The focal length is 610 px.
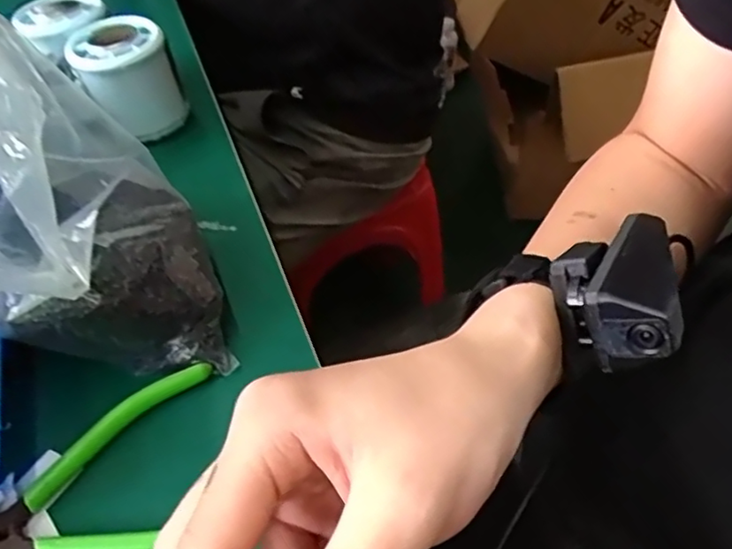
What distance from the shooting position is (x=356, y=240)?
33.11 inches

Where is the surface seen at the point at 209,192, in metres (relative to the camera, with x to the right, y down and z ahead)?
(-0.095, -0.049, 0.381)

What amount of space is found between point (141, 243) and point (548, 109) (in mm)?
1075

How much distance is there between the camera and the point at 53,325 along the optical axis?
25.1cm

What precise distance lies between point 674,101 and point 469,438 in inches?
9.40

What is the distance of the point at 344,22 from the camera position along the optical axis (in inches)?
26.12

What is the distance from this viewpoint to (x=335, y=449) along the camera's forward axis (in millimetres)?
172

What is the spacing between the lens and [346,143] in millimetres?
663

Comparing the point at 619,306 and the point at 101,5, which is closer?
the point at 619,306

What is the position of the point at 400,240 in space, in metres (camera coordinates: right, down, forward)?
(0.049, -0.049, 0.878)

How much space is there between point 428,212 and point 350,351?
0.298 metres

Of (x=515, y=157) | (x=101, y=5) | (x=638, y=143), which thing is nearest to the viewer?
(x=638, y=143)

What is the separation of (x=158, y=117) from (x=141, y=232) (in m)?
0.159

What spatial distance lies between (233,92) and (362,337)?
526 mm

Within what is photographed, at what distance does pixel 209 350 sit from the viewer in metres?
0.284

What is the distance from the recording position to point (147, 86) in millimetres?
395

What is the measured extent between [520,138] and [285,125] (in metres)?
0.787

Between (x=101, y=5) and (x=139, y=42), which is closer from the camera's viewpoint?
(x=139, y=42)

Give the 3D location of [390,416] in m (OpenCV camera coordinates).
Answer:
(0.007, 0.040, 0.172)

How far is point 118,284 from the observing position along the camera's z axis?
0.851ft

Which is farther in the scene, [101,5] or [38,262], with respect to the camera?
[101,5]

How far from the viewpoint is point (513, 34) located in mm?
1171

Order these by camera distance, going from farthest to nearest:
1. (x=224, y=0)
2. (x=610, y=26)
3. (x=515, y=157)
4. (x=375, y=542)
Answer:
1. (x=515, y=157)
2. (x=610, y=26)
3. (x=224, y=0)
4. (x=375, y=542)
